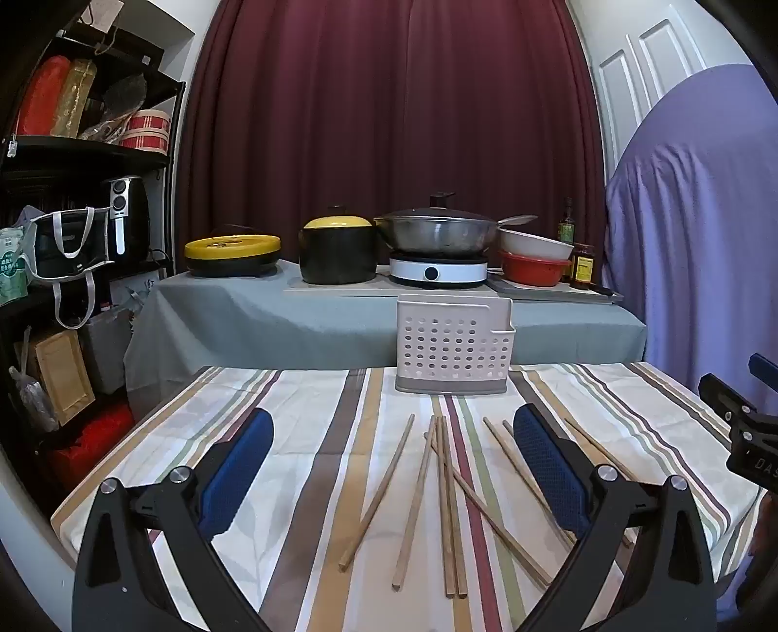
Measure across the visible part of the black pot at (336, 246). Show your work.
Actual size ≈ 19.7 cm
Opposite edges: (299, 251), (376, 248)
Apparent size = sqrt((376 - 299)^2 + (251 - 248)^2) = 77 px
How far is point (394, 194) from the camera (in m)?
1.024
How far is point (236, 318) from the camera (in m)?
0.620
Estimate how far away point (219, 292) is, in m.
0.615
